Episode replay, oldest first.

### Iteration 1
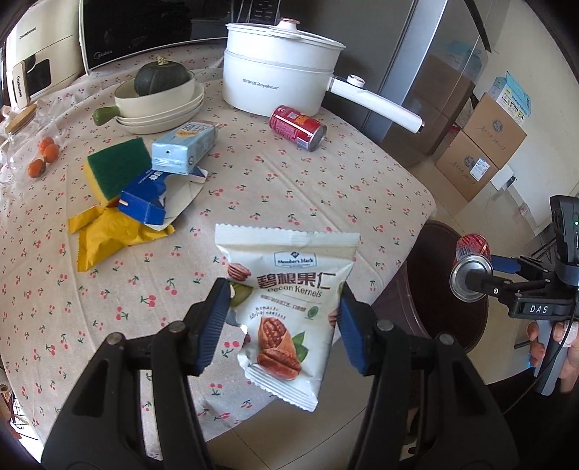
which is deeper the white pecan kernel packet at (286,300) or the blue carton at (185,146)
The blue carton
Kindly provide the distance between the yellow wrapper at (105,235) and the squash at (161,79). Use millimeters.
257 millimetres
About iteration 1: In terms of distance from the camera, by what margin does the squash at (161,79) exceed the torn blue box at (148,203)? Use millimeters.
62 millimetres
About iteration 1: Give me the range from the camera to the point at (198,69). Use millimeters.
420 millimetres

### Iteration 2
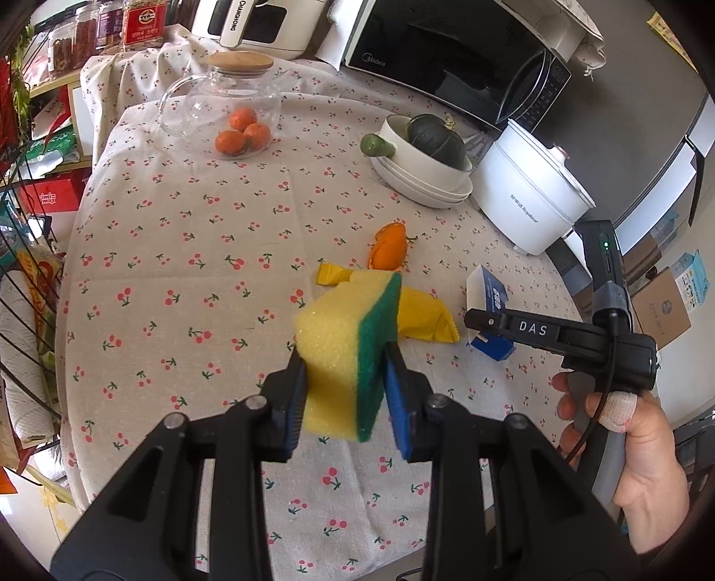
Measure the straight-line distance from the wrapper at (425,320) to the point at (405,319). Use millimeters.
23 millimetres
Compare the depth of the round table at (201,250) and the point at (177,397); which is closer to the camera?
The point at (177,397)
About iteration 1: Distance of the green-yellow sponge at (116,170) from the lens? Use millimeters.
191 millimetres

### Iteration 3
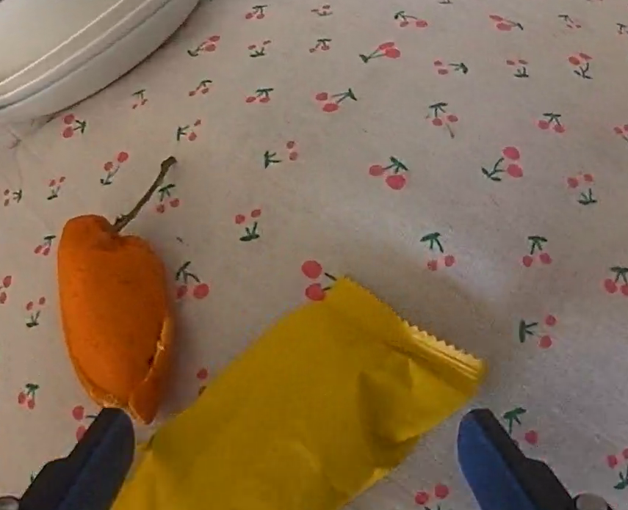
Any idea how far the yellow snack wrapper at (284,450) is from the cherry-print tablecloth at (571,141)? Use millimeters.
142 millimetres
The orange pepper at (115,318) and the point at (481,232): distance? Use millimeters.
115 millimetres
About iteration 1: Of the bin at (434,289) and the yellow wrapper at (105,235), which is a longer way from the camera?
The bin
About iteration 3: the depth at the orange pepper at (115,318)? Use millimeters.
126 millimetres
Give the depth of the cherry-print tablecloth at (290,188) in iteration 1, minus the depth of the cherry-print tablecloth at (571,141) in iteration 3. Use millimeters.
140 millimetres
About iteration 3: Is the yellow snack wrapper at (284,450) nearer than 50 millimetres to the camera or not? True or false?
False
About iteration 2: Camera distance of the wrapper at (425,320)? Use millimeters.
239 millimetres
